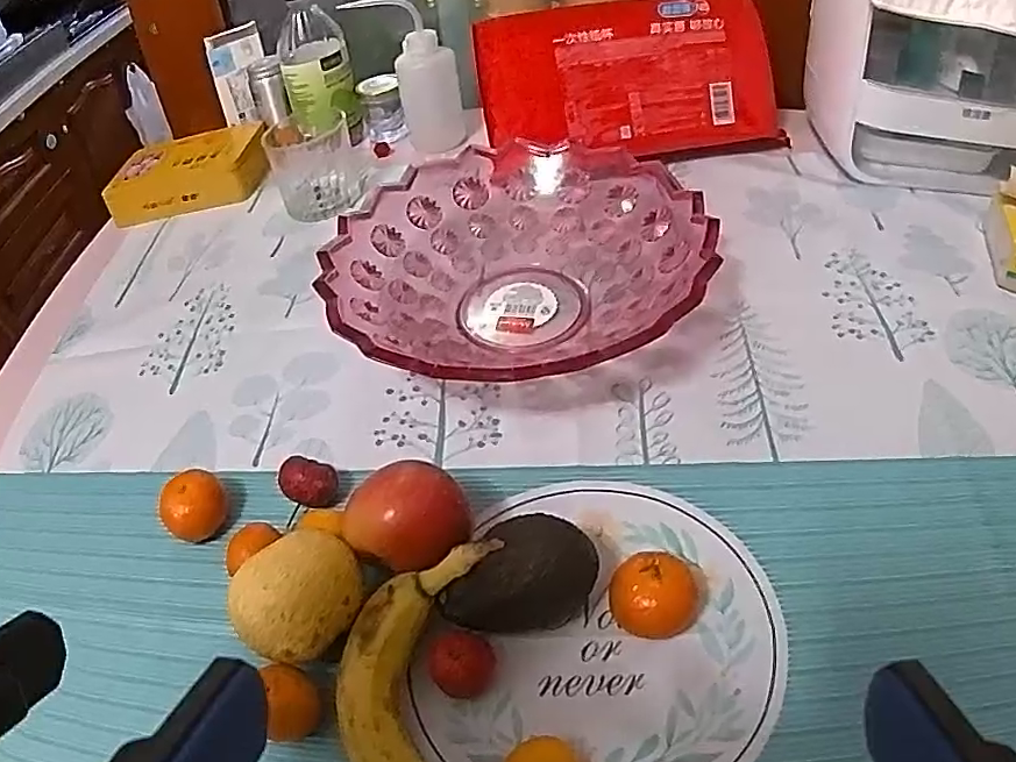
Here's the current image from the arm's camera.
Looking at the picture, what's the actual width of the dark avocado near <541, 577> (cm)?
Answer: 5.4 centimetres
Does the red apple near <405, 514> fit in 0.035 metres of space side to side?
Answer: No
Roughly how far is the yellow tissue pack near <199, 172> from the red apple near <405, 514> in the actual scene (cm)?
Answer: 52.8 centimetres
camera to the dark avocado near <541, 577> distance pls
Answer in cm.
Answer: 33.5 centimetres
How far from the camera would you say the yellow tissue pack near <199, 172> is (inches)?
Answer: 24.8 inches
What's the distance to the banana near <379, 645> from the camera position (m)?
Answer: 0.328 metres
